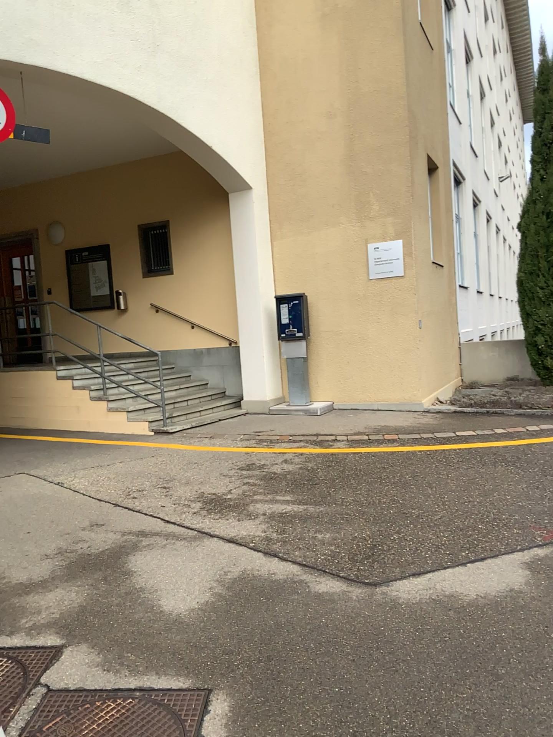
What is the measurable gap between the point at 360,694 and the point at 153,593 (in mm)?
1390

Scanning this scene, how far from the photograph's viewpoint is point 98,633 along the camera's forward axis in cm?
298

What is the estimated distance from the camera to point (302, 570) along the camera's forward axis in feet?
11.8

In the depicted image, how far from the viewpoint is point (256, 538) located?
410 centimetres

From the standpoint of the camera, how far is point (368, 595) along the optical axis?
128 inches

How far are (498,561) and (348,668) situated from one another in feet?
4.67

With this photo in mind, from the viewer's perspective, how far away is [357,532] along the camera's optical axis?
412 centimetres

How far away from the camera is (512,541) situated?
3836mm

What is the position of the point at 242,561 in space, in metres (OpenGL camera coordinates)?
(-0.20, -1.23, -3.75)

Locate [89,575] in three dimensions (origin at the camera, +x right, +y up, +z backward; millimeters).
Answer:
(-1105, -1280, -3639)

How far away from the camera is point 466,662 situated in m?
2.60

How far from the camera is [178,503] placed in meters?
4.84

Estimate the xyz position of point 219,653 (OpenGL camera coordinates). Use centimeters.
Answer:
(-25, -132, -275)

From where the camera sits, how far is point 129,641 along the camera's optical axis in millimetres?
2887
